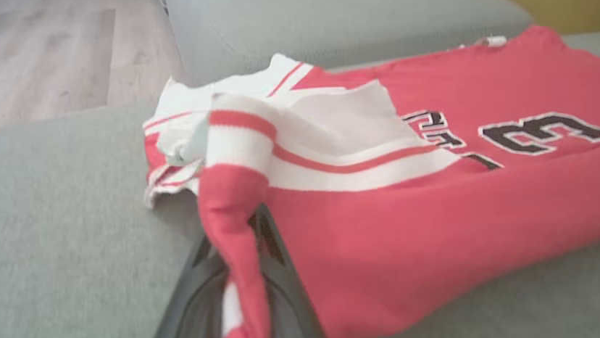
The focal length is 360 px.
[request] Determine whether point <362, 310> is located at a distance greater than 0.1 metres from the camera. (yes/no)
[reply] Yes.
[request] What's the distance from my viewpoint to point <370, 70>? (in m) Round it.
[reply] 0.34 metres.
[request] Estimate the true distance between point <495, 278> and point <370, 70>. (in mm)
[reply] 218 millimetres.
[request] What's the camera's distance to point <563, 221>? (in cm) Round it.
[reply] 16 centimetres.
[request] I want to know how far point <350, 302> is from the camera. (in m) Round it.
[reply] 0.13 metres.
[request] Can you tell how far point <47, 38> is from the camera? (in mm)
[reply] 1523 millimetres.
